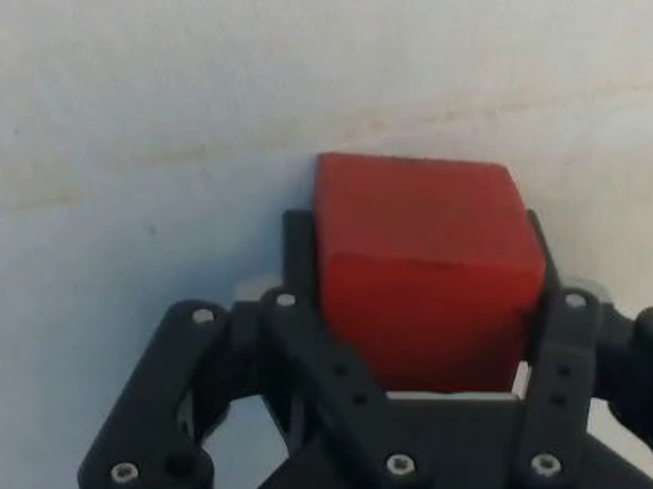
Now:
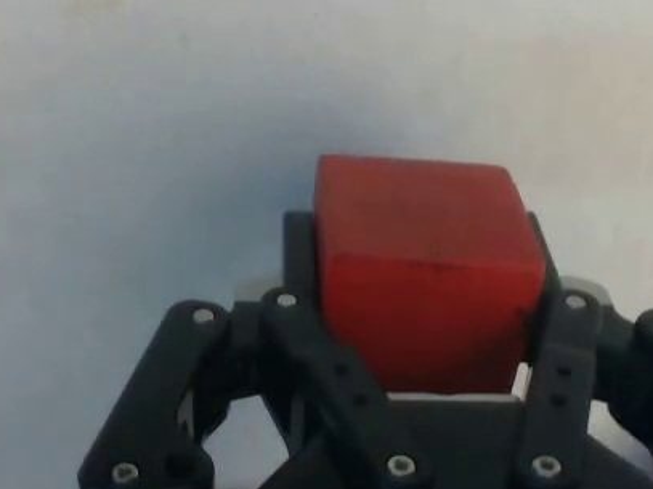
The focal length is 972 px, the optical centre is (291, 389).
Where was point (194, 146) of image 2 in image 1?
hidden
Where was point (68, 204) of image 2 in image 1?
[23, 404]
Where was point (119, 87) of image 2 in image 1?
[78, 287]
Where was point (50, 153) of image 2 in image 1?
[1, 353]
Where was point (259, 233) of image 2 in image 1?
[241, 429]
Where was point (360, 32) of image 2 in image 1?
hidden
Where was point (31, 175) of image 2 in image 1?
out of view
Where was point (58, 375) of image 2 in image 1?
out of view
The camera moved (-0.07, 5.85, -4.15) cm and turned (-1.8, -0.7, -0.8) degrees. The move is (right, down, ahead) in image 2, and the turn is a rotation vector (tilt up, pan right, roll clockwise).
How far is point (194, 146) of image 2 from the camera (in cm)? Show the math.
Same point in image 1: hidden, so can't triangulate
Estimated depth ≈ 32.7 cm
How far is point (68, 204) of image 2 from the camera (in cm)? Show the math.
Same point in image 1: (23, 404)
Lens distortion: small
Corrected for the turn = (23, 404) rotated by (1.8, 0.7, 0.8) degrees = (36, 370)
Parallax in y = 370 - 204 = 166 px
Pixels from centre = 370 - 389 = -19 px
Depth = (focal length × move down - pixels from centre × move ahead) / parallax = (972 × 5.85 - (-19) × (-4.15)) / 166 = (5686.2 - 78.85) / 166 = 5607.35 / 166 = 33.8 cm
